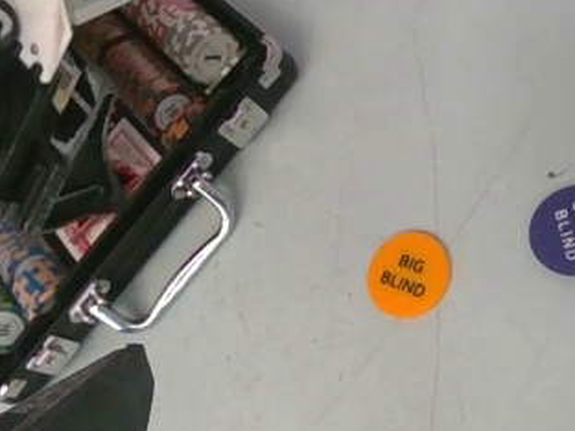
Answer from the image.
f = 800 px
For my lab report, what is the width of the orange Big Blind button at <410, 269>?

about 1.9 in

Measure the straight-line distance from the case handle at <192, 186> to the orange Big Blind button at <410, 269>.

about 6.0 in

